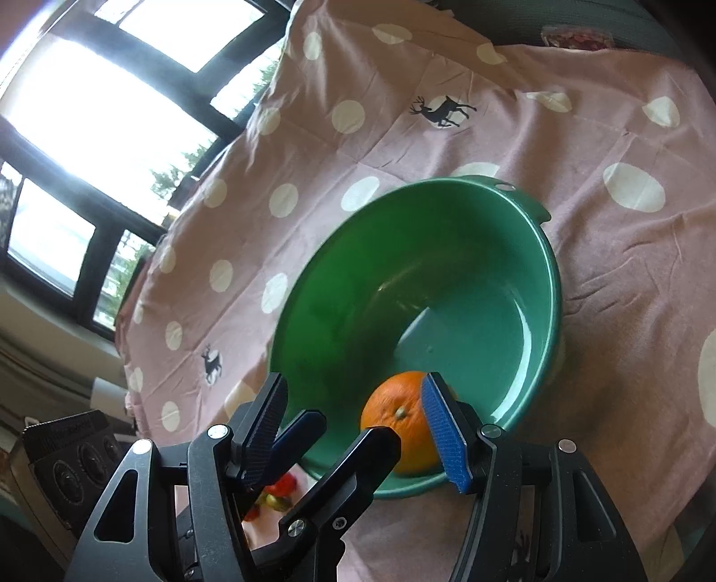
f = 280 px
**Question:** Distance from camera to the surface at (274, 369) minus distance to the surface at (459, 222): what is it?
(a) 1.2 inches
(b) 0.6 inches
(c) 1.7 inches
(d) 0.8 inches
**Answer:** (a) 1.2 inches

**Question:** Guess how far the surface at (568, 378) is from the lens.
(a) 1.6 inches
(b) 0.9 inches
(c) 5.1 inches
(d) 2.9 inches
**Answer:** (c) 5.1 inches

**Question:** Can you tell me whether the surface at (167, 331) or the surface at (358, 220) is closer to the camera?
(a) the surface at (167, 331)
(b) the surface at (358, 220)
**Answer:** (b) the surface at (358, 220)

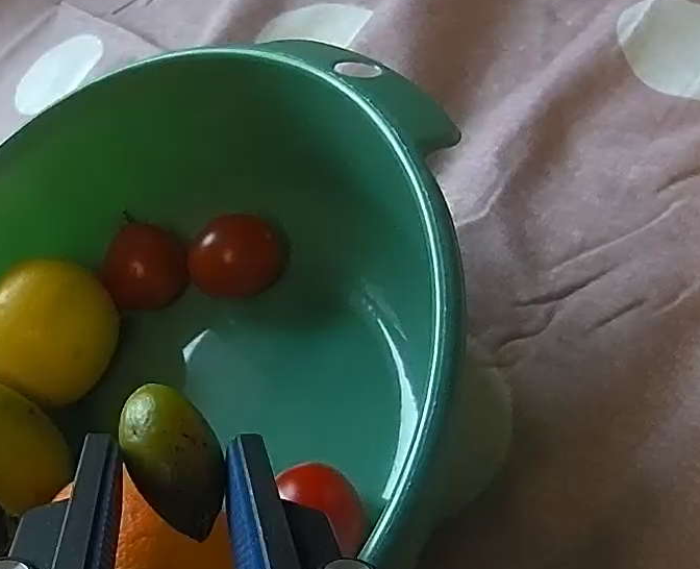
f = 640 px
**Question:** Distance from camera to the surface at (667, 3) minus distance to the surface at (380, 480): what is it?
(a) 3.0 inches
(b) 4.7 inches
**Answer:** (a) 3.0 inches

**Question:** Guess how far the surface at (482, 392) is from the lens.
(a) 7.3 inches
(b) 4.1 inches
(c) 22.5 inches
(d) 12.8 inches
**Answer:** (a) 7.3 inches

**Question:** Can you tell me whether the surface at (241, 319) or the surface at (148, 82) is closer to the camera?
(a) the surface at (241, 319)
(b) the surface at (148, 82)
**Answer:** (b) the surface at (148, 82)

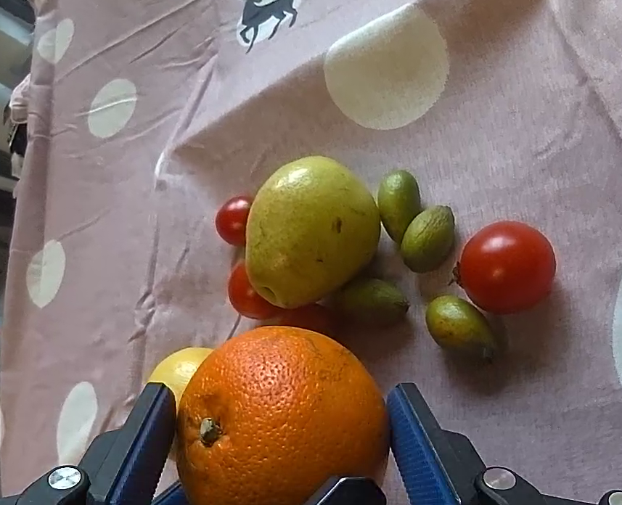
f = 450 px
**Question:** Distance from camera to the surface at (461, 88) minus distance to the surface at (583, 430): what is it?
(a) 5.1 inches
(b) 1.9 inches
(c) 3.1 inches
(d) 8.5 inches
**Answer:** (c) 3.1 inches

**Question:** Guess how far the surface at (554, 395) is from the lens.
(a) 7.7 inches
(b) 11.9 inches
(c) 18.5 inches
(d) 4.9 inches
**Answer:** (d) 4.9 inches

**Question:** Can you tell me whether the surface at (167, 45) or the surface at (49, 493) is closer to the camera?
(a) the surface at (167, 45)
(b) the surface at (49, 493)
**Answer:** (b) the surface at (49, 493)

